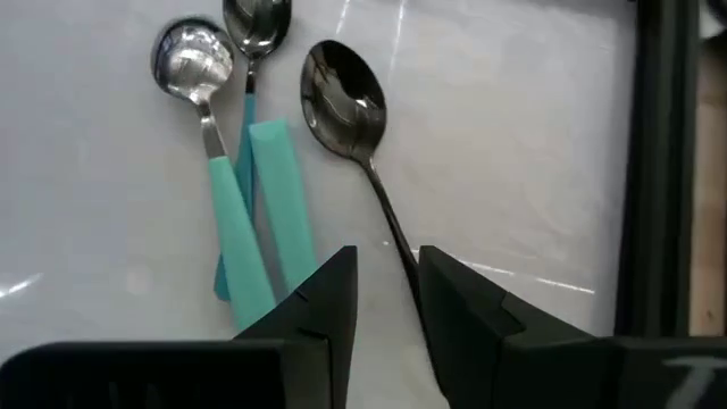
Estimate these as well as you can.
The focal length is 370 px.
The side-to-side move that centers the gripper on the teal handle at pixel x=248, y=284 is 59 mm to the left.
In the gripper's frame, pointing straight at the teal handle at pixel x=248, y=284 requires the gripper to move down.
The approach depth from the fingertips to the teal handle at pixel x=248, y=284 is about 40 mm.
